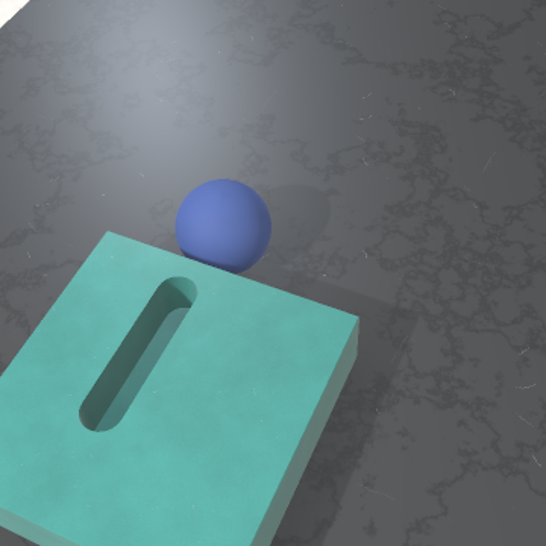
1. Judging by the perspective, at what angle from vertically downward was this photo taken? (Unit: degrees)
~37 degrees
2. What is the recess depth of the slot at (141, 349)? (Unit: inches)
~1.4 in
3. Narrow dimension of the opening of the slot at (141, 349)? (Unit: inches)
~1.1 in
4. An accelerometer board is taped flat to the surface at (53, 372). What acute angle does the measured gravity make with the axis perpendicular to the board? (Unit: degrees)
~0 degrees
